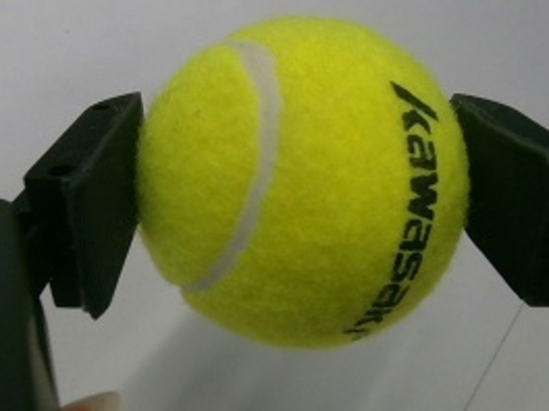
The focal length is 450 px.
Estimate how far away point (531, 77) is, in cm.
26.3
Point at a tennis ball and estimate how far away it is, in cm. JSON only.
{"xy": [304, 165], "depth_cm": 7.6}
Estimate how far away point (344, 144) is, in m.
0.077
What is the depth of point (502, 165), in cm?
9.1
